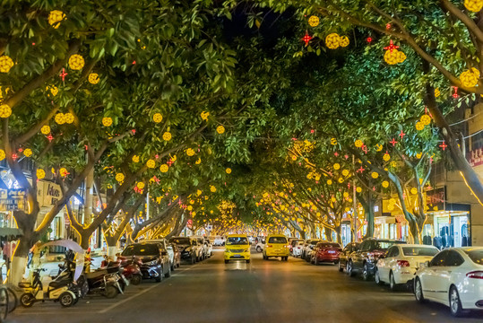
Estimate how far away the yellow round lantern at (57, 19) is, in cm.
947.7
